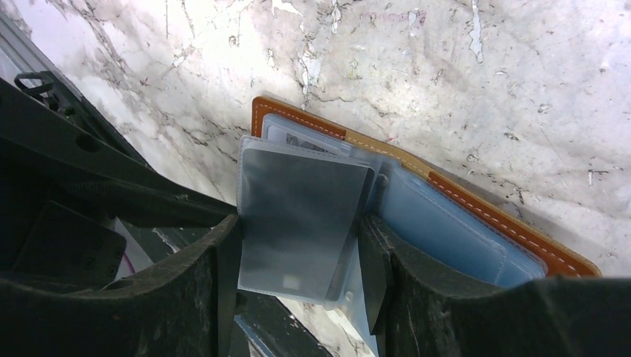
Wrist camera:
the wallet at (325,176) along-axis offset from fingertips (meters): 0.006
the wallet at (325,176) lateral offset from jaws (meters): right: 0.010
